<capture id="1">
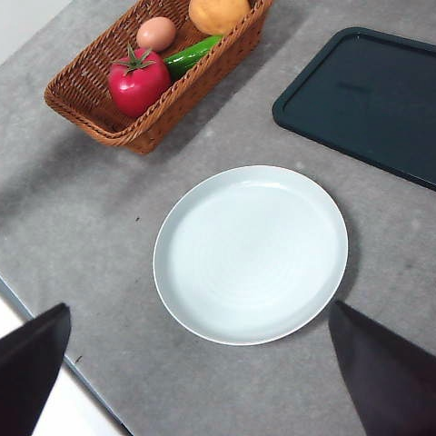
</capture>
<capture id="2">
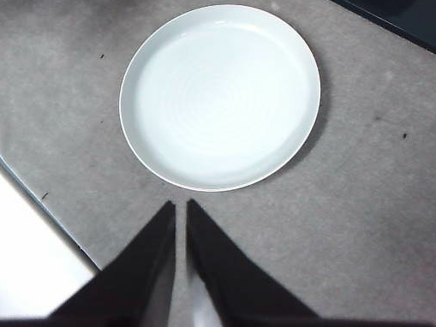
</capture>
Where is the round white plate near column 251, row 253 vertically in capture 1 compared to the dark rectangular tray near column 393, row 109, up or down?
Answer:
Down.
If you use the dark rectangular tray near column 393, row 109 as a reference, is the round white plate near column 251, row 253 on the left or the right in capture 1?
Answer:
Left.
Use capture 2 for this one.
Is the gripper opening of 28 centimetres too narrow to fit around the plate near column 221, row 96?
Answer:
No.
